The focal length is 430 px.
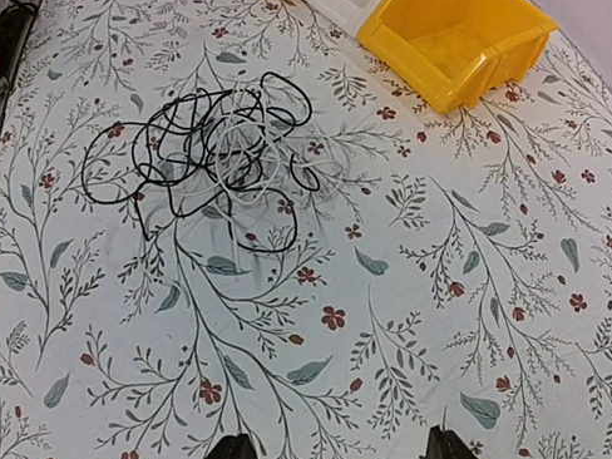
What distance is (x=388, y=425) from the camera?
0.820 ft

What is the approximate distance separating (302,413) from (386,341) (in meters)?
0.074

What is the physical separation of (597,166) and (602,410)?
0.807 ft

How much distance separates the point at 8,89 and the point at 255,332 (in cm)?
39.7

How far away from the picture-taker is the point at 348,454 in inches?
9.48

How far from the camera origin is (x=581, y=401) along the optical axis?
25.5cm

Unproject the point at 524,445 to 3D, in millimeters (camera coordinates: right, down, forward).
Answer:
(149, 149, 241)

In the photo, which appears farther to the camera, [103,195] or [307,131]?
[307,131]

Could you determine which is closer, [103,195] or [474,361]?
[474,361]

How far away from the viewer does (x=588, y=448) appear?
0.776 ft

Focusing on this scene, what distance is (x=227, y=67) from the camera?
400 mm

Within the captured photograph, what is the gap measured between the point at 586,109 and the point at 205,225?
42.9 centimetres

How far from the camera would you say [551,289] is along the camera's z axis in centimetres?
29.8

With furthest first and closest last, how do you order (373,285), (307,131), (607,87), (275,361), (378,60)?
(607,87)
(378,60)
(307,131)
(373,285)
(275,361)

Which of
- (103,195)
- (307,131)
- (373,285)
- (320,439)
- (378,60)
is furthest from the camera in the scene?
(378,60)

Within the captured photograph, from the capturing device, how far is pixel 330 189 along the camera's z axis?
13.14 inches

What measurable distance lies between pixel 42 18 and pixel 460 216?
571 millimetres

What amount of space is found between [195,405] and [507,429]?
0.209 metres

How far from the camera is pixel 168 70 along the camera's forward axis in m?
0.397

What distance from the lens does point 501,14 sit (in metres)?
0.401

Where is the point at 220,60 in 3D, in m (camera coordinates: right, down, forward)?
(-0.088, -0.170, 0.406)

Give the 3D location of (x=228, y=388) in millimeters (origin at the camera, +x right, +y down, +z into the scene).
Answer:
(-50, 101, 259)
